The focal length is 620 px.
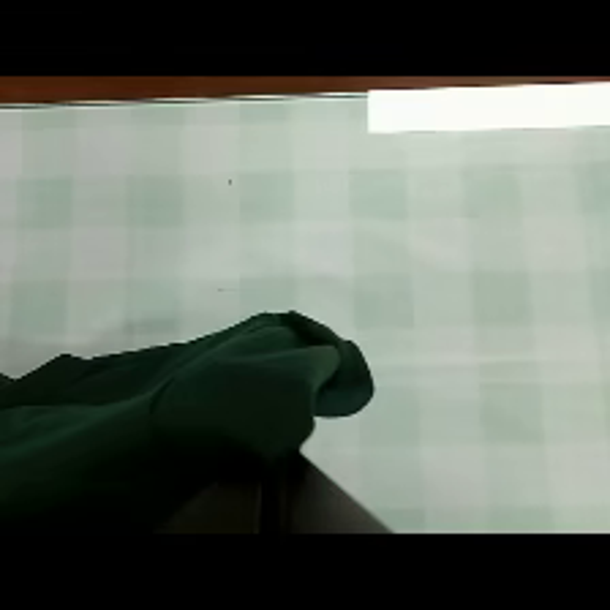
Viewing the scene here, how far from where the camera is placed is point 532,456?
1.334 ft

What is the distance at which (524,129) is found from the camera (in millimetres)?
469

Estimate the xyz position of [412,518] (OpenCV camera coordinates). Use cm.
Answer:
(9.4, 11.4, 39.8)

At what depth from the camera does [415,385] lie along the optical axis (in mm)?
420

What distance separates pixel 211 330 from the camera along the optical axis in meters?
0.436

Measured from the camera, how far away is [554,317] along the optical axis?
43.1cm

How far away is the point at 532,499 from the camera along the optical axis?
0.400m

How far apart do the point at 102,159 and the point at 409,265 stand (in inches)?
9.57

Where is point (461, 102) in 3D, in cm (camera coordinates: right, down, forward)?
(15.0, -18.1, 47.6)

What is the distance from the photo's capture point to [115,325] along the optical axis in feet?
1.445

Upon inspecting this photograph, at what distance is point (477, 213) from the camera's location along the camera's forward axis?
0.454 metres

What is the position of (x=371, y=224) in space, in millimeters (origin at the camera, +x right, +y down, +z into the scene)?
(78, -83, 454)

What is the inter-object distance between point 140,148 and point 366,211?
177mm

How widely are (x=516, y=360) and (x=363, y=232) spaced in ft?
0.452

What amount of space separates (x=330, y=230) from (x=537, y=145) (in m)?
0.168

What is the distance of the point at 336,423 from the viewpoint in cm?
41.8

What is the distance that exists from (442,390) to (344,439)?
74 millimetres

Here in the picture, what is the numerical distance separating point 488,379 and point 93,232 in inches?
11.73
